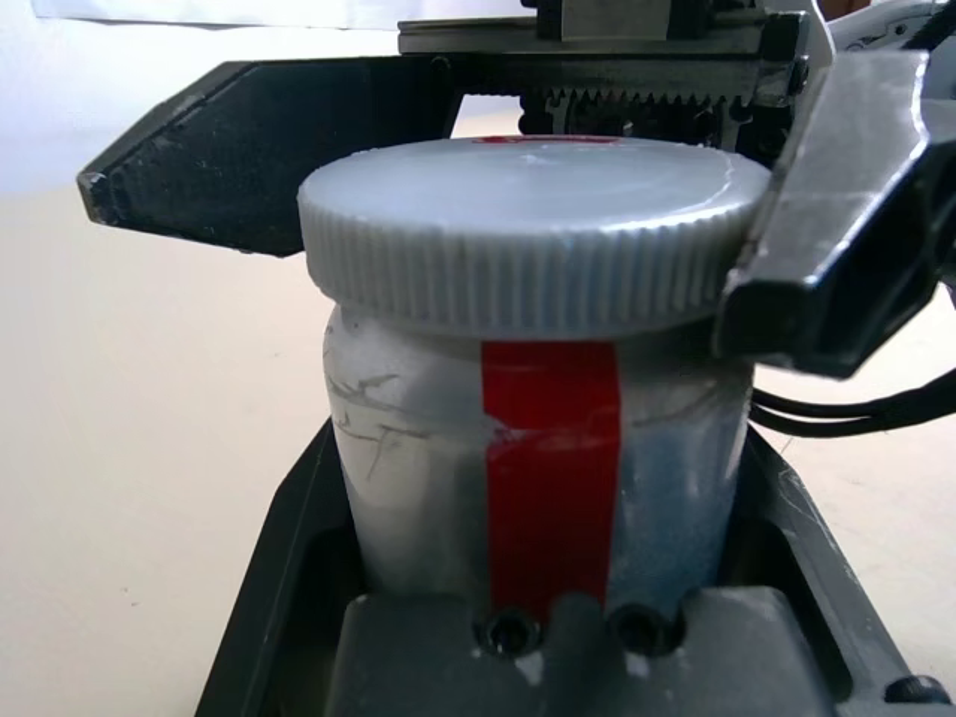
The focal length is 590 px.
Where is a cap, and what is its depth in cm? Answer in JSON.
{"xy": [493, 238], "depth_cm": 5.8}
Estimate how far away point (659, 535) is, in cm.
7.4
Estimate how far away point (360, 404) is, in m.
0.073
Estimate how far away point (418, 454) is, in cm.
7.1
